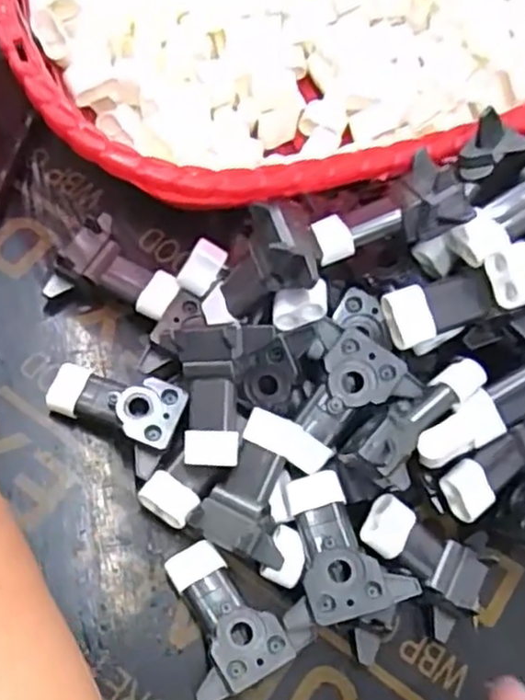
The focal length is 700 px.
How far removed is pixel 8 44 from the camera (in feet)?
1.06

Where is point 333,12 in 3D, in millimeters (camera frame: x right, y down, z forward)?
(39, -197, 459)

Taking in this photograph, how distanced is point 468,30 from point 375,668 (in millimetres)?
369

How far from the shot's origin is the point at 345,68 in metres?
0.45

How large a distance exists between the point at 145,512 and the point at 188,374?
0.231 feet

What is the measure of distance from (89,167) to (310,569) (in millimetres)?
254

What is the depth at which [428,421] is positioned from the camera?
0.31 meters

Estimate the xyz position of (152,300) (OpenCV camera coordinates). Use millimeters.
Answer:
(-57, -23, 361)

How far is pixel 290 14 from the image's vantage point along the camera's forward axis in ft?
1.47

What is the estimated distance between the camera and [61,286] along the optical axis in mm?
365

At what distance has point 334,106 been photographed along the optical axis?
43.8cm

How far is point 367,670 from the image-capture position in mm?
322

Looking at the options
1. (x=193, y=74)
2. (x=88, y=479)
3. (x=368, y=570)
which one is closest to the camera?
(x=368, y=570)

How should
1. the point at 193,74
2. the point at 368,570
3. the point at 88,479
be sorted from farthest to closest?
the point at 193,74 → the point at 88,479 → the point at 368,570

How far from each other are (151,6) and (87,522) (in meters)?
0.28

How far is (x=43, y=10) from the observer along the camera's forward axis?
1.198ft

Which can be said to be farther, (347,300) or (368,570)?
(347,300)

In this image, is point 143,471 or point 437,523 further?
point 437,523

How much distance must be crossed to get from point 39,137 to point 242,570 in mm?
267

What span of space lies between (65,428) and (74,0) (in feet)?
0.71

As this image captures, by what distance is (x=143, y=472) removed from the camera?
0.32 metres

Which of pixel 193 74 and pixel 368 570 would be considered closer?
pixel 368 570

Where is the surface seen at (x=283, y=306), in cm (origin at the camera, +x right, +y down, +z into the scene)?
(0.8, -1.8, 33.0)
